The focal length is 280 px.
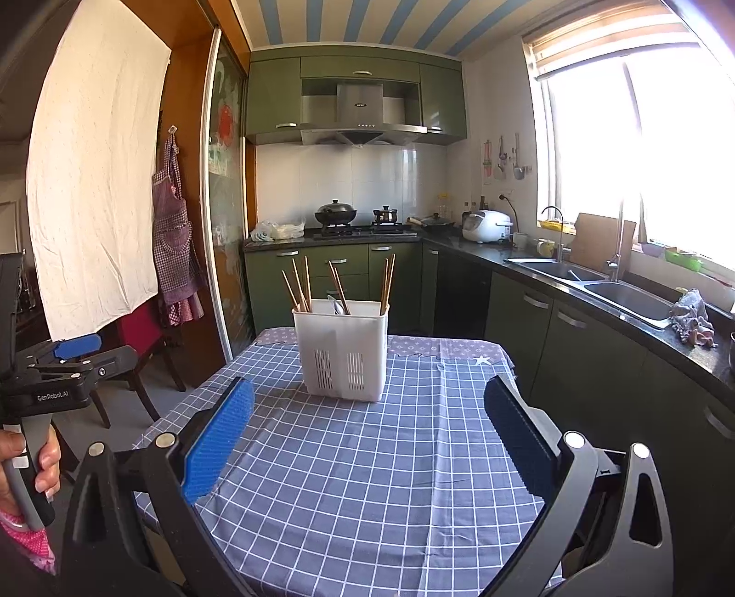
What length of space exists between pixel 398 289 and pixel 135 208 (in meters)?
1.793

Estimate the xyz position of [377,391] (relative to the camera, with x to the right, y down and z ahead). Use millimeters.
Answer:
(19, 143, 443)

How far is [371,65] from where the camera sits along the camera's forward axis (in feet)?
5.358

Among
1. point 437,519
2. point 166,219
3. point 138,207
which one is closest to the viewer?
point 437,519

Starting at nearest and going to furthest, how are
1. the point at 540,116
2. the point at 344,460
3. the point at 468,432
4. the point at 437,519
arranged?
the point at 437,519, the point at 344,460, the point at 468,432, the point at 540,116

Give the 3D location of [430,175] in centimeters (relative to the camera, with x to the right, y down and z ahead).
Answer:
(60.2, -117.7, 238.1)

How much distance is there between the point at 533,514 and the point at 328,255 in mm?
1867

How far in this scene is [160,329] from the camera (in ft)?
4.374

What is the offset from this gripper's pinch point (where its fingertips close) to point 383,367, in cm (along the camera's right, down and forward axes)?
(2.7, 6.5, 30.8)

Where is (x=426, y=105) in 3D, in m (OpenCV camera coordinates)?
(0.485, -1.568, 1.814)

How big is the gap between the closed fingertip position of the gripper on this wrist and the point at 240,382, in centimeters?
5.8

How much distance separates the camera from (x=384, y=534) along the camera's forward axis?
0.744 feet

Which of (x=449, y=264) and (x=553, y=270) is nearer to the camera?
(x=553, y=270)

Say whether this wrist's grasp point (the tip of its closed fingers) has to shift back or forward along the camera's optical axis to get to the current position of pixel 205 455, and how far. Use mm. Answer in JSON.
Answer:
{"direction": "back", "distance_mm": 59}

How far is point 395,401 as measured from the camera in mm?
455

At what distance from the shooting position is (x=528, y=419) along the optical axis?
0.248ft

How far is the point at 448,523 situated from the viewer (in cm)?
23.1

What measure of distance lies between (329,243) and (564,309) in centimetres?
151.9

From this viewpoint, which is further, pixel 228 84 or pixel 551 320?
pixel 228 84

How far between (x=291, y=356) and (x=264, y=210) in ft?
6.538

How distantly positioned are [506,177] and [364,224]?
4.134ft

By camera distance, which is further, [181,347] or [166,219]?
[181,347]

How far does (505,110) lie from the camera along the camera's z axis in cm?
149.5

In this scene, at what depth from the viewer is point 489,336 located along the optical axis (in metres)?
1.248

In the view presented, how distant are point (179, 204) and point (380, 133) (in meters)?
1.510

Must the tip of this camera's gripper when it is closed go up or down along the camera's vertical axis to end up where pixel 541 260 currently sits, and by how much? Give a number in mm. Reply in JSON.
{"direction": "up", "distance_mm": 244}

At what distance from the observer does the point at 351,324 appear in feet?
1.331
